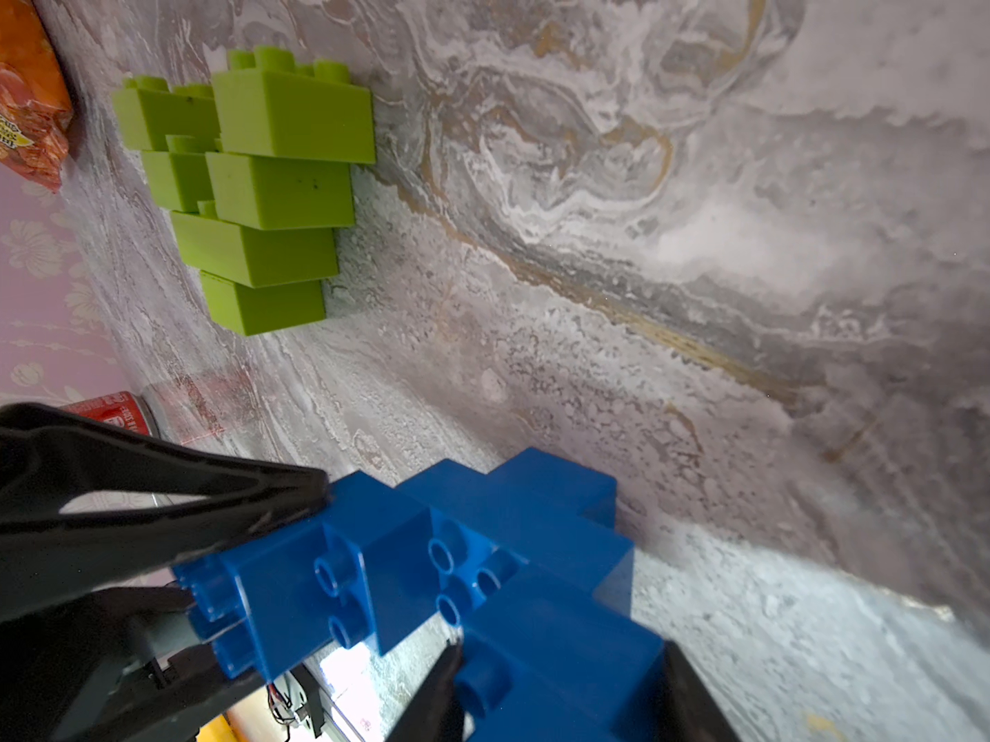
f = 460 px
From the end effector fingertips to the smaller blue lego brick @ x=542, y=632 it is 1.6 cm.
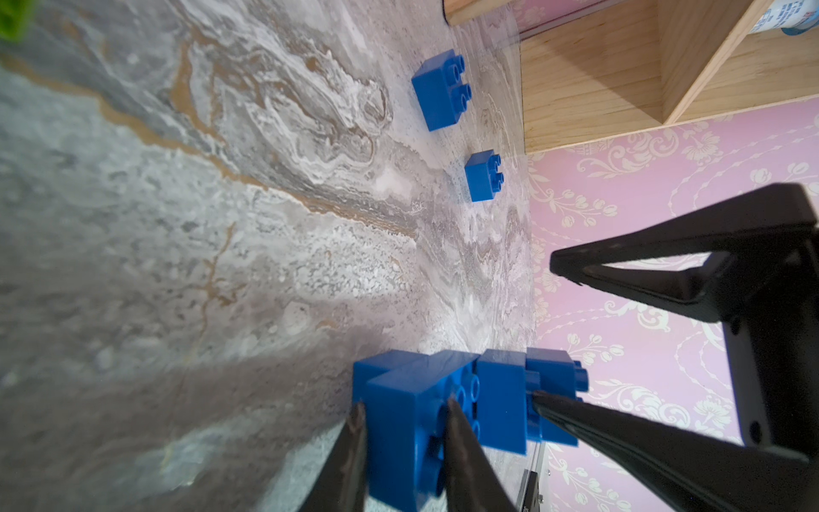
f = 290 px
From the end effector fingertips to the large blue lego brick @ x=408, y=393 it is 1.5 cm.
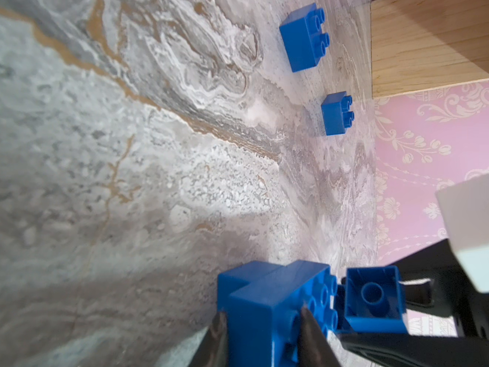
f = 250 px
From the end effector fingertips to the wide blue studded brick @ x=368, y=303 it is 8.2 cm.
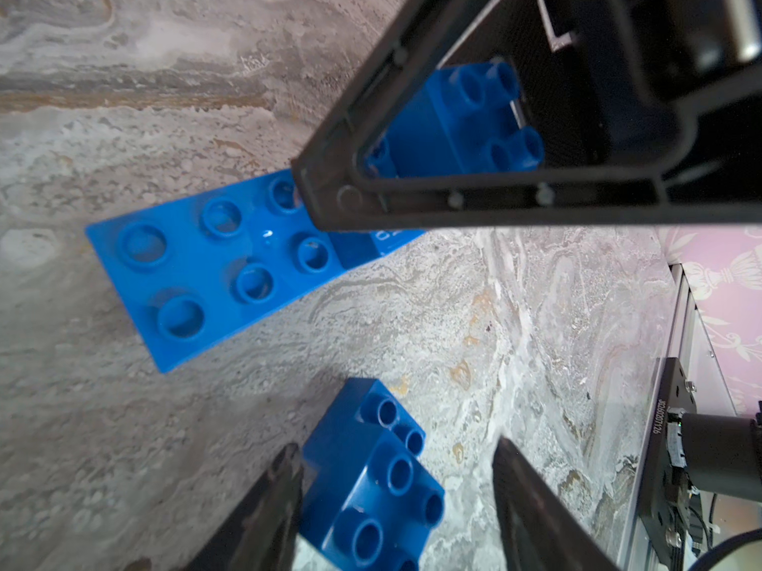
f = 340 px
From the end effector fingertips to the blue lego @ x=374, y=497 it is 1.1 cm.
